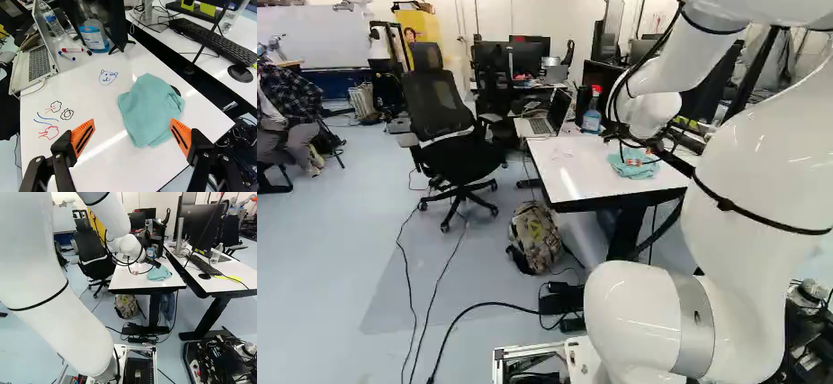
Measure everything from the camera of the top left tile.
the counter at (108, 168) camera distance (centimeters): 25
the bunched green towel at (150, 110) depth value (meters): 0.28
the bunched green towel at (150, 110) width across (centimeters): 20
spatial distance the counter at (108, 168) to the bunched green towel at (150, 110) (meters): 0.19
